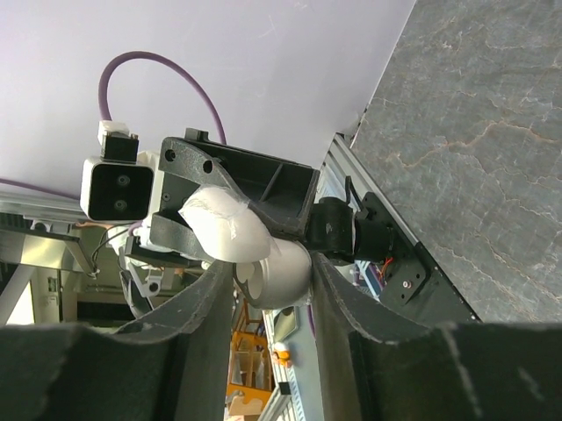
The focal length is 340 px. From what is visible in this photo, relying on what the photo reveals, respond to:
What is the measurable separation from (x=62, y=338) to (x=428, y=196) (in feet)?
1.607

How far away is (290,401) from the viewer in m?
0.782

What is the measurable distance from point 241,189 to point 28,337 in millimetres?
165

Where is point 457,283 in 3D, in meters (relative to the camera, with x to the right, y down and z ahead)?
(0.210, 0.085, 0.401)

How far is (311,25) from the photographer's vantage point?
0.618 meters

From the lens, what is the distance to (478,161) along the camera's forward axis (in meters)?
0.399

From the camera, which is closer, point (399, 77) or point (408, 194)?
point (408, 194)

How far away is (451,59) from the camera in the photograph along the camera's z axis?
46.2 cm

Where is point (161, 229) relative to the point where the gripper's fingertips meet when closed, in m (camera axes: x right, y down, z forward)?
(-0.076, -0.009, 0.076)

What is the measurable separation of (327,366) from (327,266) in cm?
3.4

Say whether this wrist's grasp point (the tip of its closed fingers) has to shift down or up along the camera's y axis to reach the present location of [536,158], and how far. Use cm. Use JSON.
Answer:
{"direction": "up", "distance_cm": 7.3}

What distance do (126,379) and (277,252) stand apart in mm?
80

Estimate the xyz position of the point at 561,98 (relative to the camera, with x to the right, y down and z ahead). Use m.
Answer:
(0.267, -0.107, 0.321)

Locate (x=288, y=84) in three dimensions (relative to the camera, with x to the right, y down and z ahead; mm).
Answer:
(18, -250, 675)

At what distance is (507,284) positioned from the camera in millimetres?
345

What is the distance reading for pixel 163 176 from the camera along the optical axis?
0.763 feet

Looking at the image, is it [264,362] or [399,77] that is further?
[264,362]

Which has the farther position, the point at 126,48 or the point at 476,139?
the point at 126,48

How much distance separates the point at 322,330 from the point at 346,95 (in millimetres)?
671

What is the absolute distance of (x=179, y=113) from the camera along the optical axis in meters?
0.669

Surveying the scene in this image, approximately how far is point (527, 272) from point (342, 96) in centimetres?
49.5

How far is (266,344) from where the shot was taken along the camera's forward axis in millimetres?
2836

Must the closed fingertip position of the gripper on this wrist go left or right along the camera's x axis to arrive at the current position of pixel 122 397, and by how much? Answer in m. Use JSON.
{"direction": "left", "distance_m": 0.019}

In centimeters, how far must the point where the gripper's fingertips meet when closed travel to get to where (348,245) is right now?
32.8

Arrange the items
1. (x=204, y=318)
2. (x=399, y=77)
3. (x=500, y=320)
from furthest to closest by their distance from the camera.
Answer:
(x=399, y=77)
(x=500, y=320)
(x=204, y=318)

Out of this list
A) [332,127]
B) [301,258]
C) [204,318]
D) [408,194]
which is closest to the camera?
[204,318]

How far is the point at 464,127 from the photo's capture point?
0.424 metres
